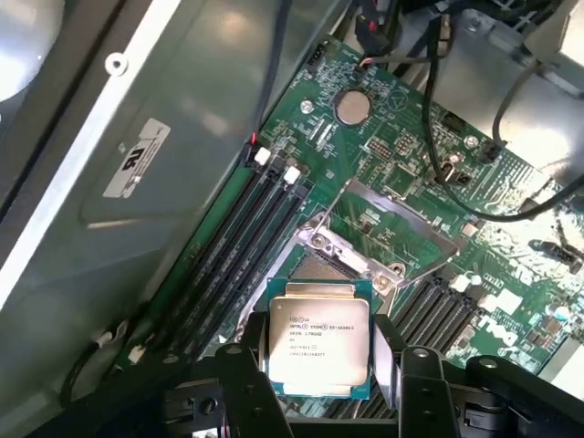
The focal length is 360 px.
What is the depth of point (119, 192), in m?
0.124
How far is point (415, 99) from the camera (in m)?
0.218
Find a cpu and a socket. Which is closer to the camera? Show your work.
Cpu: pixel (319, 339), depth: about 13.7 cm
Socket: pixel (319, 266), depth: about 22.4 cm
Depths: 13.7 < 22.4
Answer: cpu
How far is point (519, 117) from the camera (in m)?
0.226
